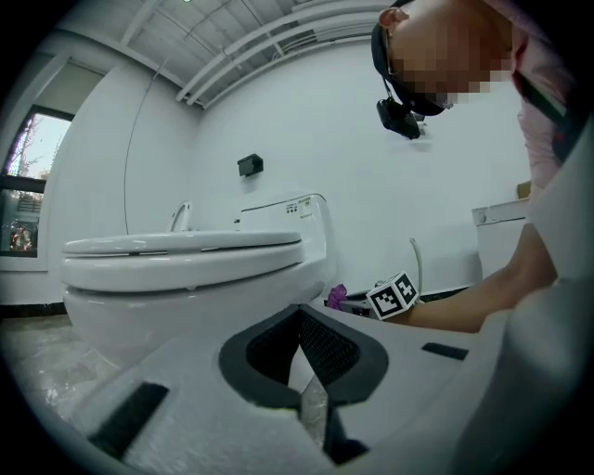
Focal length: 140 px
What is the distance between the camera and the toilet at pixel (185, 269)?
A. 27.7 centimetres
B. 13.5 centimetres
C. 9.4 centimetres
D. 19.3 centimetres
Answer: C. 9.4 centimetres
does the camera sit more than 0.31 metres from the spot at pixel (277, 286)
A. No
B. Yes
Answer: A. No
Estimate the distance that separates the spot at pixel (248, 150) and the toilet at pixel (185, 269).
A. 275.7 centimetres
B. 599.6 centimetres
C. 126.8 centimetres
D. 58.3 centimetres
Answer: C. 126.8 centimetres
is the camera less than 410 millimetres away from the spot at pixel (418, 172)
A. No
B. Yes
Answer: A. No
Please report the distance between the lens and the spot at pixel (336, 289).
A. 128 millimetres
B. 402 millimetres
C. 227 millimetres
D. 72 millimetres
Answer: B. 402 millimetres
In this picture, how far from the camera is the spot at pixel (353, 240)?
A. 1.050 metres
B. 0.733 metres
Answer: B. 0.733 metres
